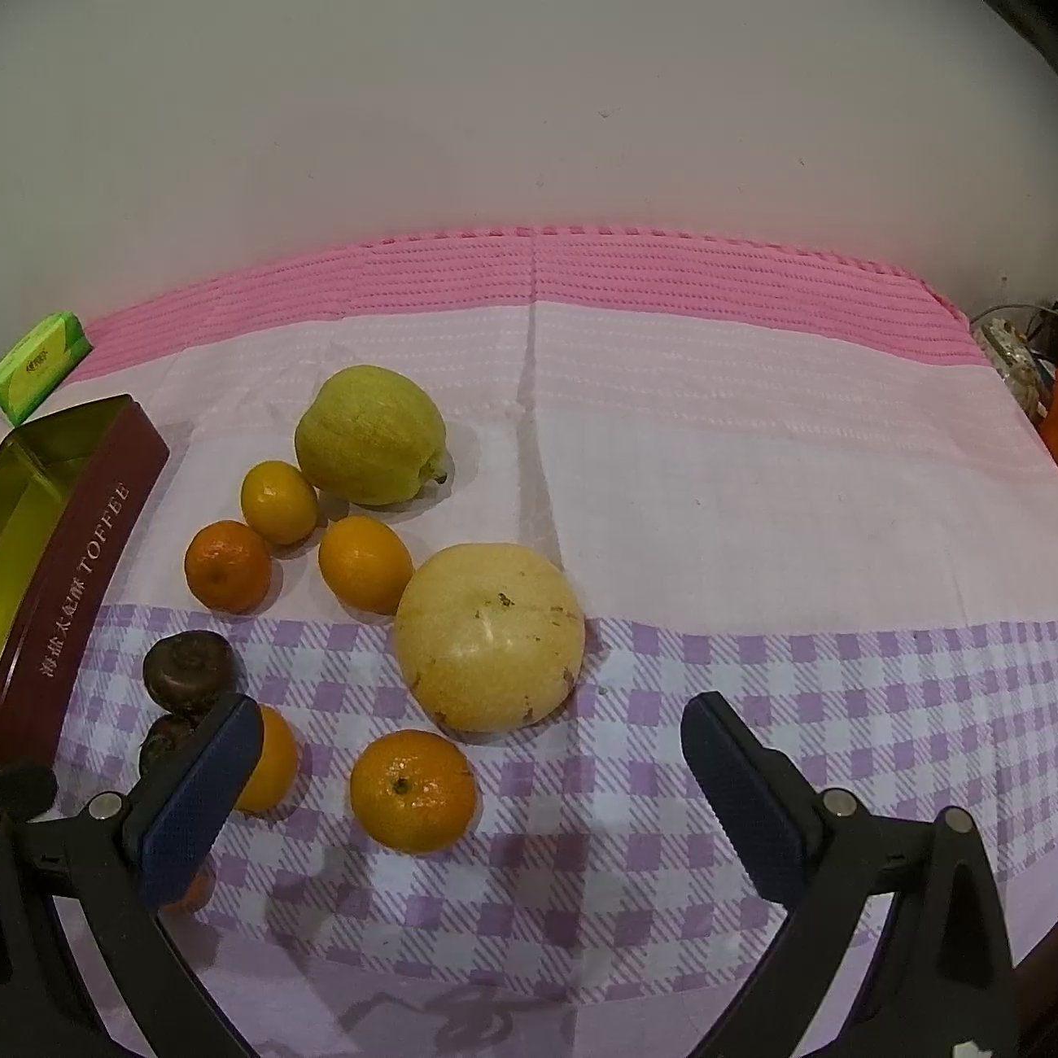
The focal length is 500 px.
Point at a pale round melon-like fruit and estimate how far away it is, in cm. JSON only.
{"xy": [487, 636], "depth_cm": 13.2}
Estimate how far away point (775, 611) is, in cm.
17.1
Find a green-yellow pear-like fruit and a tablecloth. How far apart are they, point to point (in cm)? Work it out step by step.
Green-yellow pear-like fruit: pixel (369, 435), depth ≈ 18.2 cm
Tablecloth: pixel (760, 504), depth ≈ 20.1 cm
Gap across the image ≈ 17.1 cm
Depth gap = 20.1 - 18.2 = 1.9 cm
Total distance = √(gap across the image² + depth gap²) = √(17.1² + 1.9²) = 17.2 cm
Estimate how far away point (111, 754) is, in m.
0.17
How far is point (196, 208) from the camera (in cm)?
35.8
